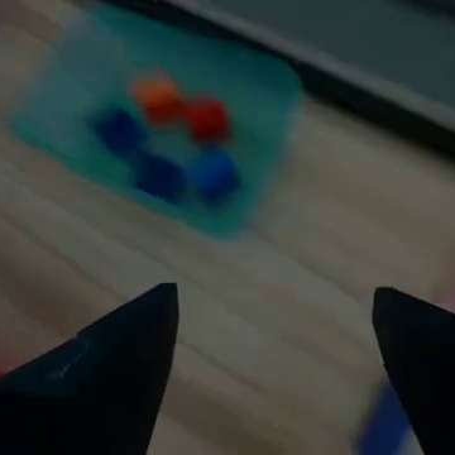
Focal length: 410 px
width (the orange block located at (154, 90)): 3.2 centimeters
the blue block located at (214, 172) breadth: 3.5 centimeters
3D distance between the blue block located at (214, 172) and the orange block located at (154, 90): 8.8 centimeters
